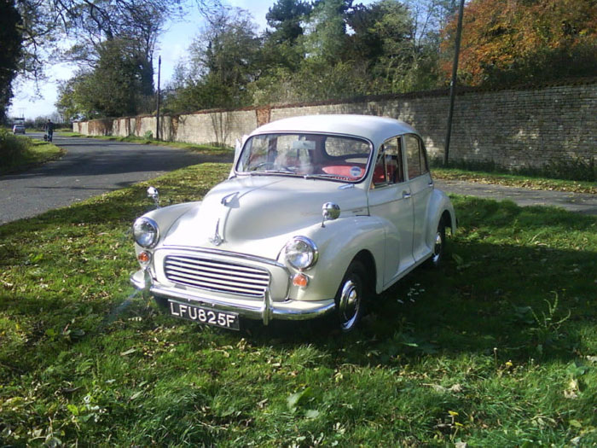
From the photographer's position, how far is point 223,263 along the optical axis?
12.1ft

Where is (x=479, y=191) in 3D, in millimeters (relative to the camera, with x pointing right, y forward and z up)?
(4171, 11609, 746)

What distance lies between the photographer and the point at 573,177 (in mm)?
14016

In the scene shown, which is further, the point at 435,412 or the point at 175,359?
the point at 175,359

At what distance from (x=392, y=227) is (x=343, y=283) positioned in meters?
0.98

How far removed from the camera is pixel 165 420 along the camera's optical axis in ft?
9.21

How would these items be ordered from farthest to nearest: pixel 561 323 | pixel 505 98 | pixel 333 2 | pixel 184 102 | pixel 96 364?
pixel 333 2 → pixel 184 102 → pixel 505 98 → pixel 561 323 → pixel 96 364

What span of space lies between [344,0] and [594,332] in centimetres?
5351

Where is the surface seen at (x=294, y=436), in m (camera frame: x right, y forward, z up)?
(-0.02, 2.70, -1.14)

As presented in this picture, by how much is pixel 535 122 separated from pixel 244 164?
42.6 ft

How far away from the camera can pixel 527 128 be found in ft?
51.1

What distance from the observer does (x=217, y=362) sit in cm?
357

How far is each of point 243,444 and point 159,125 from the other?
145 ft

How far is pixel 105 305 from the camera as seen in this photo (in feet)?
15.1

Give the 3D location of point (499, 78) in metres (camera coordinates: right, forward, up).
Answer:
(7.13, 17.91, 5.15)

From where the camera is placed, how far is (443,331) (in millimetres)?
4133

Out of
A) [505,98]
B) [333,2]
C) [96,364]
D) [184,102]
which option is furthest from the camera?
[333,2]

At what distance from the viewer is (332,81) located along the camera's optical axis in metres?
28.4

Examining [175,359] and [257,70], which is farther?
[257,70]

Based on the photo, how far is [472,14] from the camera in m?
24.5

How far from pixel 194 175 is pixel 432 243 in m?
10.1

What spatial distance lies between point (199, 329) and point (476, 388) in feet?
7.05

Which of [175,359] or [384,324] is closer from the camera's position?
[175,359]
